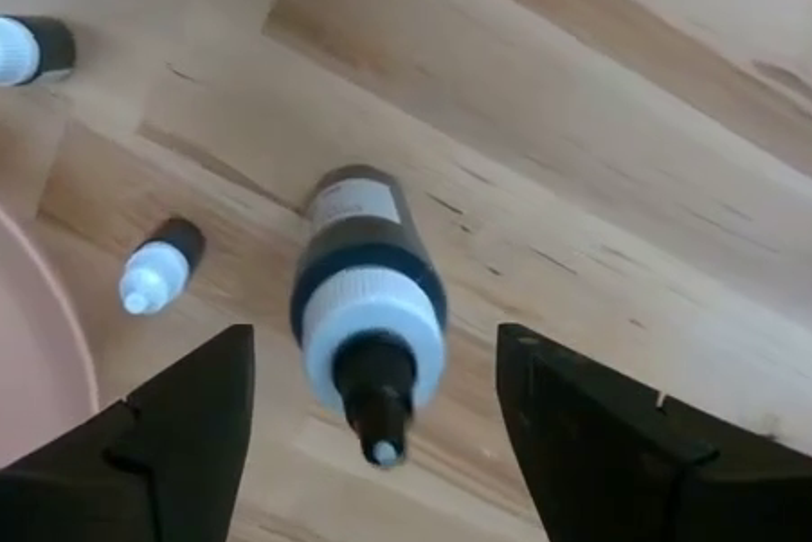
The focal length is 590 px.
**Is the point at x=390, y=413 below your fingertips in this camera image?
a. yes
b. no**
a

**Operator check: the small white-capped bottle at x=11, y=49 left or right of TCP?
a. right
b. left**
b

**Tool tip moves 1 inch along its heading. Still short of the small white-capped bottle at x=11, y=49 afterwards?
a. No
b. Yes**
b

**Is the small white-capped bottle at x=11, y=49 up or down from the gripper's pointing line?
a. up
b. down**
a

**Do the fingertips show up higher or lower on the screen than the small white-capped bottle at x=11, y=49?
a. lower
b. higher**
a

